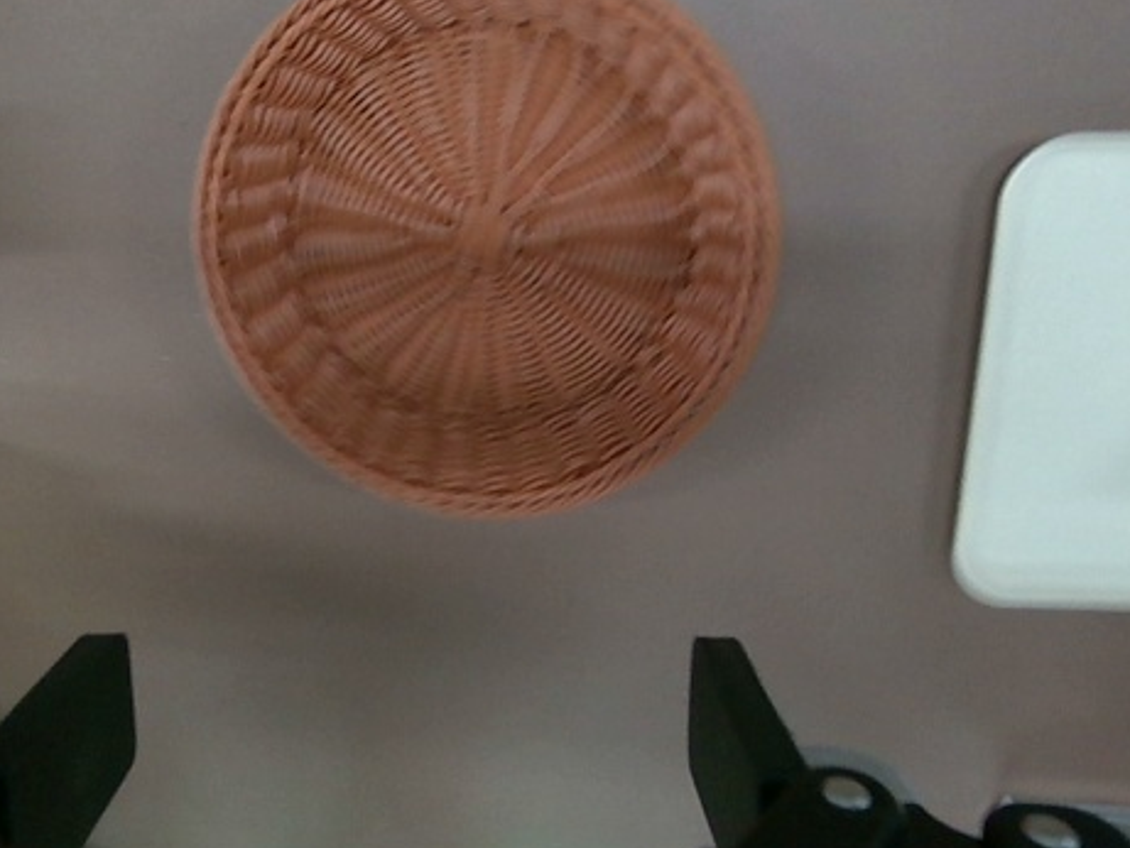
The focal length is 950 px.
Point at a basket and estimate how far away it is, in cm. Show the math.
Location: (489, 221)
Opposite edges: (228, 86), (744, 362)
Size in pixels = sqrt((744 - 228)^2 + (362 - 86)^2) = 585 px
Real size ≈ 28.8 cm
Distance from the camera = focal length * real size / size in pixels = 950 * 28.8 / 585 = 46.8 cm
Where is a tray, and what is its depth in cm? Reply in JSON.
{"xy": [1123, 383], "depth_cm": 51.4}
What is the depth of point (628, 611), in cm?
58.5
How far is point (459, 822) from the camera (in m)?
0.644
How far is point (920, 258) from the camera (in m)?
0.506
